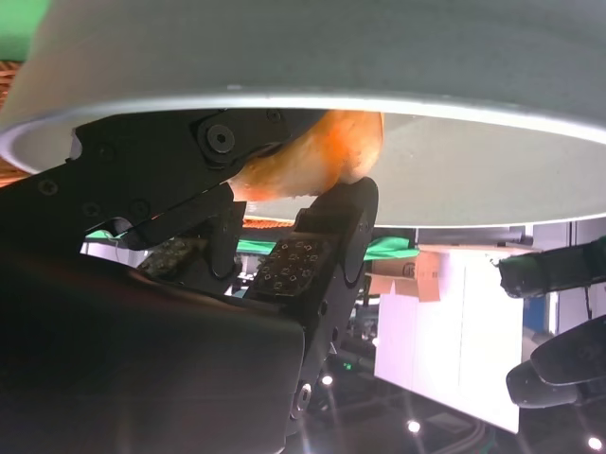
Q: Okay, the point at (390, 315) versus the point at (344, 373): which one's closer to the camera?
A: The point at (390, 315).
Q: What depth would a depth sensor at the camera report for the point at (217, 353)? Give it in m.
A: 0.071 meters.
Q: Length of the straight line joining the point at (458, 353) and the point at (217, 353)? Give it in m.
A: 2.850 meters.
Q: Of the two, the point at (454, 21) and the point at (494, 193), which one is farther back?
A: The point at (494, 193).
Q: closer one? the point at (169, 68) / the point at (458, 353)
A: The point at (169, 68).
